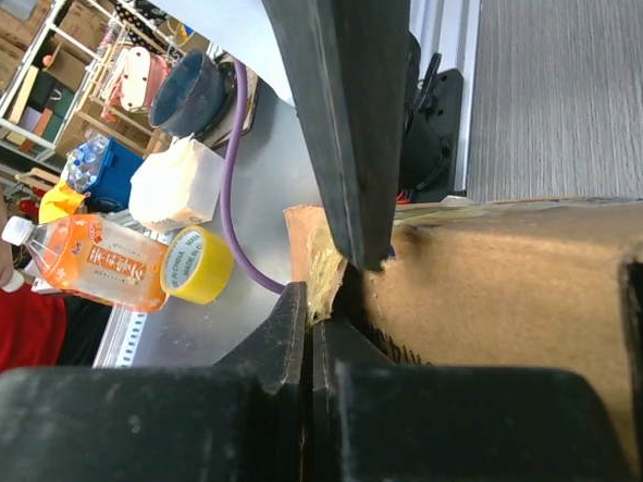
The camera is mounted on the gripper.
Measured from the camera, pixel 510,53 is 38 centimeters away.
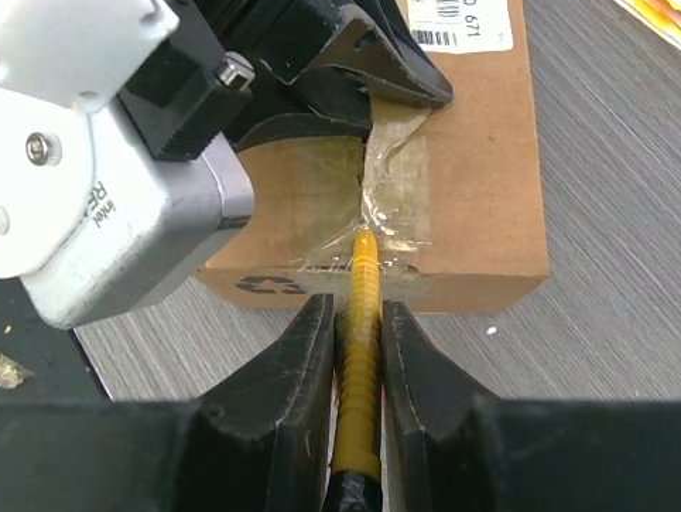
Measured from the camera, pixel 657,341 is 29 centimeters away.
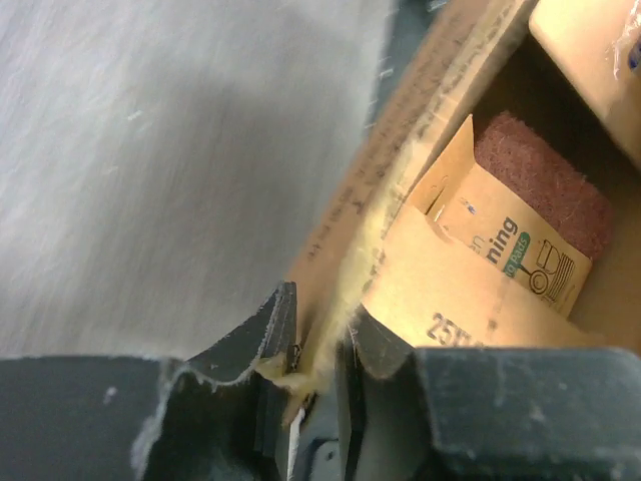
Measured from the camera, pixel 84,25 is 20 centimeters away.
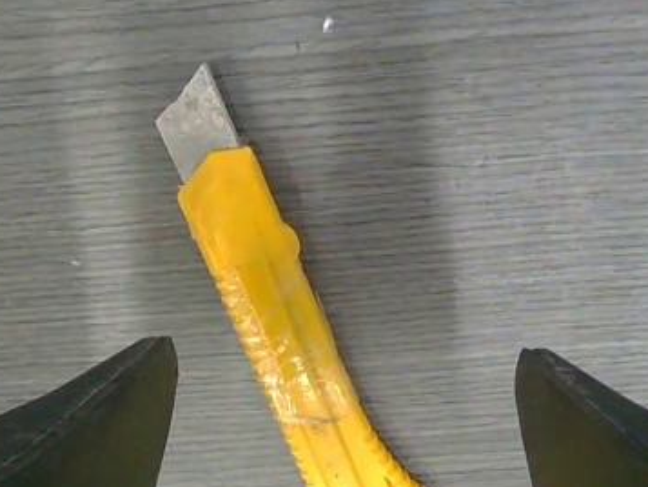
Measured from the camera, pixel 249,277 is 18 centimeters away.
